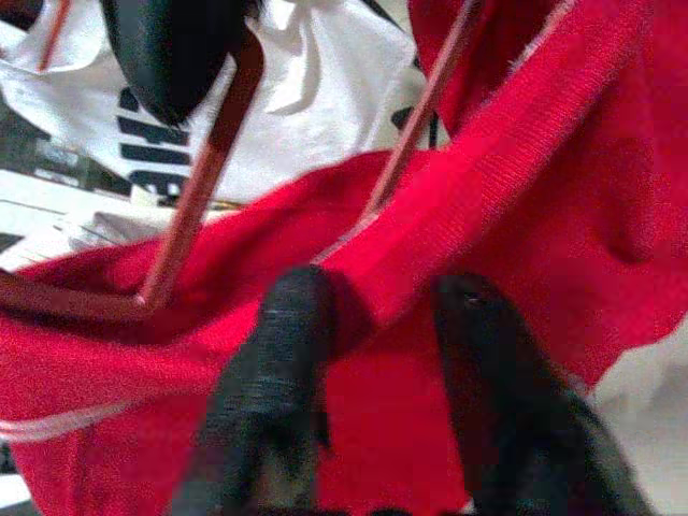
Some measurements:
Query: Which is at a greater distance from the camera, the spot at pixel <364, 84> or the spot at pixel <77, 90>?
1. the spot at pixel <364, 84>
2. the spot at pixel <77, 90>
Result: 1
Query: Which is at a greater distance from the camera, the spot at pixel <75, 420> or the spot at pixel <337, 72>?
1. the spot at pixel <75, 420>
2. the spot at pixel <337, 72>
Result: 2
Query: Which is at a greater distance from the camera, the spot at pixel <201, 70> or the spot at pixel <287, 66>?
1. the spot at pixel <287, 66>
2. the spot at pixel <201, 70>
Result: 1
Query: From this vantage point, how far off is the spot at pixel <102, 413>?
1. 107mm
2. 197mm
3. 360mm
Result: 1
